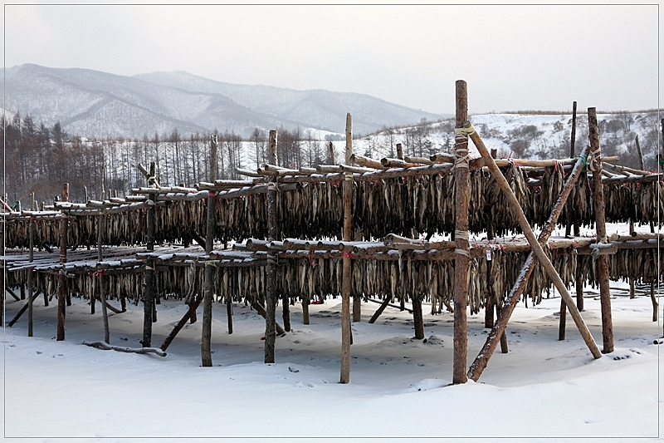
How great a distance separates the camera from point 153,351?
946cm

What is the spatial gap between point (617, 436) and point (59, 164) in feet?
140

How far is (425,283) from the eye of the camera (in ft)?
22.3

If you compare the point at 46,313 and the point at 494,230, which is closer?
the point at 494,230

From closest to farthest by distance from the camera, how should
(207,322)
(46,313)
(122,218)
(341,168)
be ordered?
(341,168) < (207,322) < (122,218) < (46,313)

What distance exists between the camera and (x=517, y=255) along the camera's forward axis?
6.90 meters

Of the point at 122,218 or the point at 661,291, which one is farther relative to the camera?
the point at 661,291

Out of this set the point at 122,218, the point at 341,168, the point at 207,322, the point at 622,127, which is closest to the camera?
the point at 341,168

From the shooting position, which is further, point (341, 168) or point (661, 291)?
point (661, 291)

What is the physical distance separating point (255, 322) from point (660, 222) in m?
9.70

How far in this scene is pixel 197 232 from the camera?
10656 millimetres

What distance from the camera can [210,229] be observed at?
9008mm

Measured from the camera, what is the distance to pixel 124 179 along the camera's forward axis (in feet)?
117

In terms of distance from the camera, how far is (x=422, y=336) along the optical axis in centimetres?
1055

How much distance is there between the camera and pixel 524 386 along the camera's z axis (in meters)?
5.44

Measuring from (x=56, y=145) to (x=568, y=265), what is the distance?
4615 centimetres

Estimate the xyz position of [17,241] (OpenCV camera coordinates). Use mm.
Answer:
(-9679, 612, 15367)

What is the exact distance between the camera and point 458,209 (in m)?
6.03

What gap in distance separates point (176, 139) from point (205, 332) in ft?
132

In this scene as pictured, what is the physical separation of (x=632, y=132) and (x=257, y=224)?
43.4 metres

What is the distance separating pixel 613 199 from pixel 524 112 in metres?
51.7

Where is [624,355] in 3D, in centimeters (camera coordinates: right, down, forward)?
(402, 184, 687)

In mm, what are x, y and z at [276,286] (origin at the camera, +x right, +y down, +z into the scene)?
(-909, 1066, 8234)
